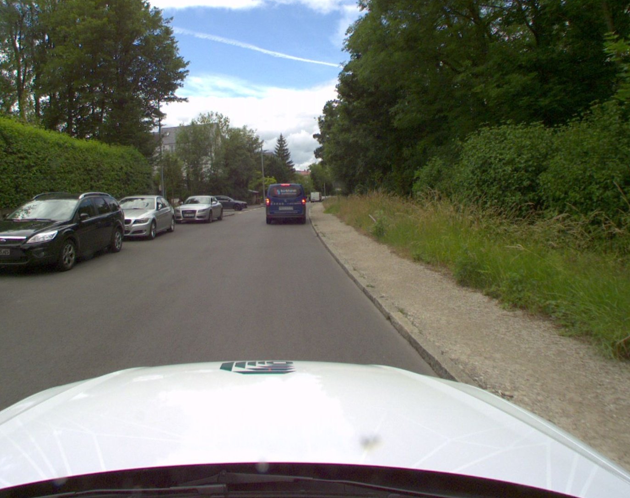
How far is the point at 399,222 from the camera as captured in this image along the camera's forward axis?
11360 millimetres

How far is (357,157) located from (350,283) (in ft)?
97.0

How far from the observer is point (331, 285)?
7.46 metres

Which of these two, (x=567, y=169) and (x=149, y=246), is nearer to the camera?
(x=567, y=169)

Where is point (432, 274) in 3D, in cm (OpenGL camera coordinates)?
(187, -38, -786)

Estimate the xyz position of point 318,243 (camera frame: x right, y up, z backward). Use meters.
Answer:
(0.01, 0.18, -13.15)

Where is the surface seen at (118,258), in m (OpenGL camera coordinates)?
(-4.57, -0.24, -9.85)

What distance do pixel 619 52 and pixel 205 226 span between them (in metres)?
16.4

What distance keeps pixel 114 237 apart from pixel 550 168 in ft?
30.9

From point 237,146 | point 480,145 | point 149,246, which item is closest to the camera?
point 480,145

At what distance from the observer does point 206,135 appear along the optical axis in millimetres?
48585

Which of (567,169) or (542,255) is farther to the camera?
(567,169)

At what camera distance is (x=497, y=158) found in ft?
30.1

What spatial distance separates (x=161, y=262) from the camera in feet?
31.2

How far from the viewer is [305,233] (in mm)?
16215

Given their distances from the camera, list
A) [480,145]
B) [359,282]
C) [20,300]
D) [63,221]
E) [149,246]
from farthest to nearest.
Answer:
[149,246]
[480,145]
[63,221]
[359,282]
[20,300]

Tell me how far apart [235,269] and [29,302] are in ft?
12.4

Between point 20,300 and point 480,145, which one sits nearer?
point 20,300

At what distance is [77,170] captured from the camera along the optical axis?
1526cm

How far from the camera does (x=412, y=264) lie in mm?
8902

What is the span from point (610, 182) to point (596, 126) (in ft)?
3.89

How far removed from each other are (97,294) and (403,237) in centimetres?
687

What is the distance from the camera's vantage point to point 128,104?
866 inches
